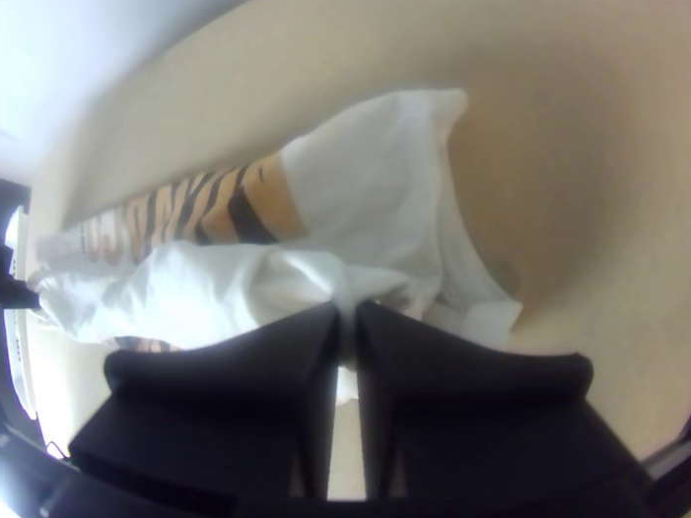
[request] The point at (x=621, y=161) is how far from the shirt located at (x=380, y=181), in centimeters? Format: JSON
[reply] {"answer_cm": 16.0}
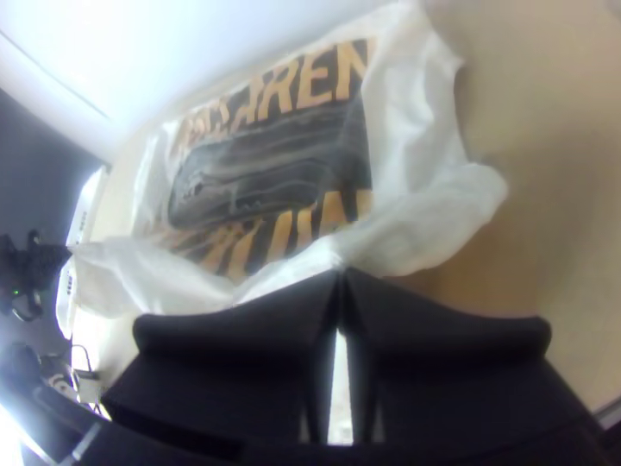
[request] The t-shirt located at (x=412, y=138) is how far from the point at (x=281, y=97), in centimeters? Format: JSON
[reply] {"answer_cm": 20.3}
